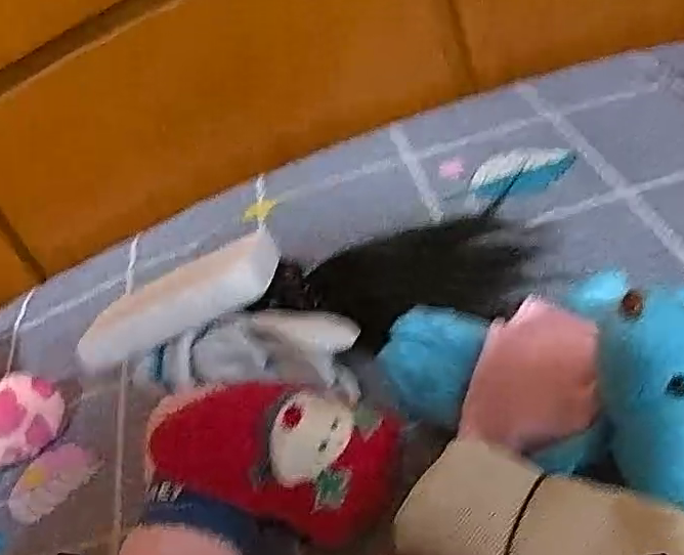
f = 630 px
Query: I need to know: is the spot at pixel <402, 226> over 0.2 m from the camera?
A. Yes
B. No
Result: A.
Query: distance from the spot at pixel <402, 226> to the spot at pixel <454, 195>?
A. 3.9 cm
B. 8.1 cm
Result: A.
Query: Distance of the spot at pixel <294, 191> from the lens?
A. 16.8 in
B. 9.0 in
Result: A.
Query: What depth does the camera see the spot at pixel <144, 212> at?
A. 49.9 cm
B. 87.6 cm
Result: A.
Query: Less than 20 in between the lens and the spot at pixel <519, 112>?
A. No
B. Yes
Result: B.
